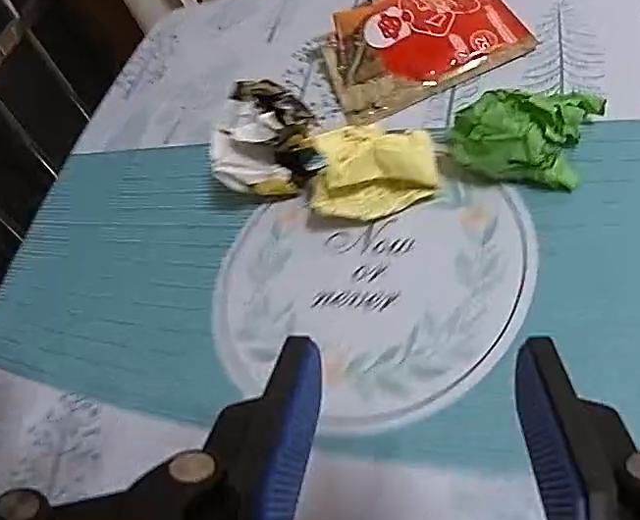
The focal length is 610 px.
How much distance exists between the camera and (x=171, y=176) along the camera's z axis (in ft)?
1.586

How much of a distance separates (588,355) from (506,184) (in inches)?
4.86

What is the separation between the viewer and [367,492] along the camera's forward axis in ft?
0.928

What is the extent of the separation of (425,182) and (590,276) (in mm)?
112

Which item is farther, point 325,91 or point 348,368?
point 325,91

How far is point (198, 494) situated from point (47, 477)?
1.152 ft

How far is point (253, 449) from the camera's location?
93 mm

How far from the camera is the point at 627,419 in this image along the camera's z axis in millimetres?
249

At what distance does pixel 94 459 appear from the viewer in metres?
0.357

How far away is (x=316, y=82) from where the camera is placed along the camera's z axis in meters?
0.480

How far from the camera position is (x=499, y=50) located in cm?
41.1

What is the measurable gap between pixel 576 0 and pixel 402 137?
222mm

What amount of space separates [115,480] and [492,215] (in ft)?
0.931

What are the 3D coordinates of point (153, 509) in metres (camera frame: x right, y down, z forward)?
(-0.024, 0.035, 0.077)

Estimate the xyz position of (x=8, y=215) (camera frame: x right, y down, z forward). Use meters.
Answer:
(-0.445, -0.051, 0.768)

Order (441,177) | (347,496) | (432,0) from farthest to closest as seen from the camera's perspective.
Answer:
(432,0)
(441,177)
(347,496)

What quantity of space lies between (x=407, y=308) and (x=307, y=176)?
0.128m

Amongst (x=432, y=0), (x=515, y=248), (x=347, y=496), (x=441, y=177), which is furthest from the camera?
(x=432, y=0)

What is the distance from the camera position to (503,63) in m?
0.411

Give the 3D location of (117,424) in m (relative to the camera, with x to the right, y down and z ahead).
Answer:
(-0.134, 0.108, 0.366)

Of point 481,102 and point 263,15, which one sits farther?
point 263,15

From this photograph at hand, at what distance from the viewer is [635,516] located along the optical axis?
7.1cm
